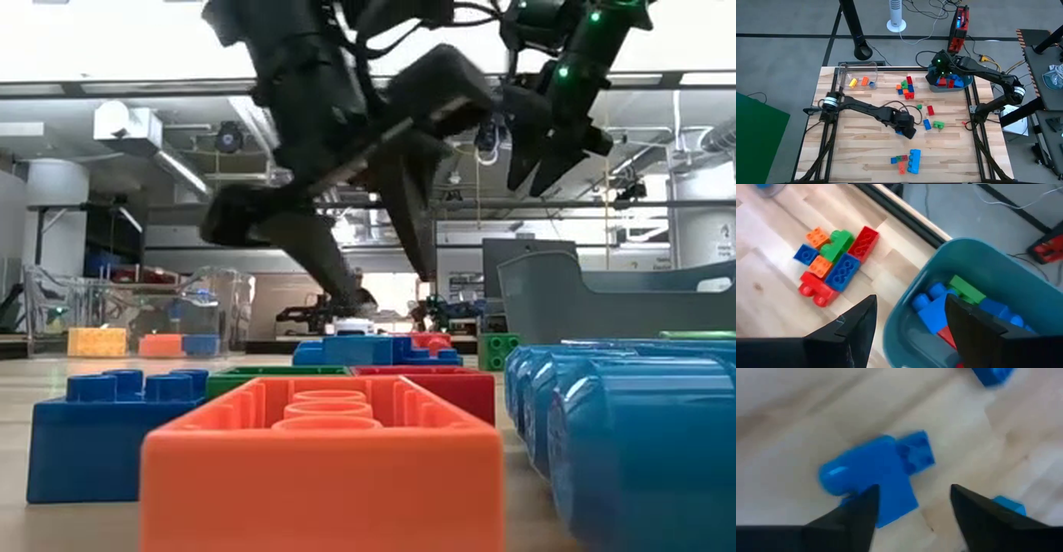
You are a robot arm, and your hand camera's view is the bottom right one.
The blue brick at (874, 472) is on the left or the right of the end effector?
Left

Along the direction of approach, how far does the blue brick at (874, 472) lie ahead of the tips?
Approximately 0.5 in

